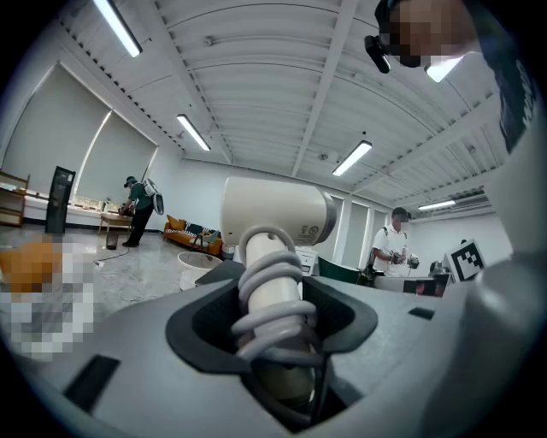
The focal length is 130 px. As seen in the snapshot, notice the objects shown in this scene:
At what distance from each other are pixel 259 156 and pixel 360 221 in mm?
3799

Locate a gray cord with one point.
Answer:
(276,310)

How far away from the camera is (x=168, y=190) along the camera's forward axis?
3.449 m

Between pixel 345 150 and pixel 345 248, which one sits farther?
pixel 345 248

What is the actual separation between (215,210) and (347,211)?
4.063 m

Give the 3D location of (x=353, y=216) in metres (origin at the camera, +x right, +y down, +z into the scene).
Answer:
(2.662, -0.035, 3.820)

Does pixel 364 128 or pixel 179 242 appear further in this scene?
pixel 179 242

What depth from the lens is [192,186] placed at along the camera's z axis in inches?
141.86

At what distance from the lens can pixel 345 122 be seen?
157.4 centimetres

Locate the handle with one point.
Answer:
[272, 283]

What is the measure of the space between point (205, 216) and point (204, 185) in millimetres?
963

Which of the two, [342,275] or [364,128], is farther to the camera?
[342,275]

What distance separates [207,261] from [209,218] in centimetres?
196.8

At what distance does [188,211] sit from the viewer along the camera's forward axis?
351.7 centimetres

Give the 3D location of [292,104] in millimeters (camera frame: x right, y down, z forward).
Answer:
(302, -1675, 1542)

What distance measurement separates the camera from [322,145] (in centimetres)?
227.4

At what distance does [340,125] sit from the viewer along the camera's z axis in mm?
1661

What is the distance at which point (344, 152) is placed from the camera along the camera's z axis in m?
2.282

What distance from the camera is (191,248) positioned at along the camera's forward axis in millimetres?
2296
